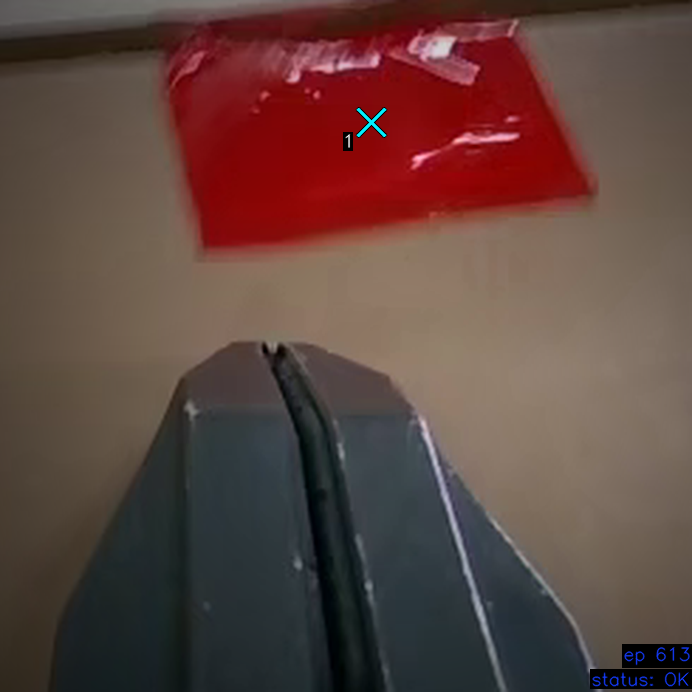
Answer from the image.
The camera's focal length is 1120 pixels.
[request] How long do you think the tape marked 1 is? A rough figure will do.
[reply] Approximately 4 centimetres.
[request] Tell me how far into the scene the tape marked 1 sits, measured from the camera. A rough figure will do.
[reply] Approximately 12 centimetres.
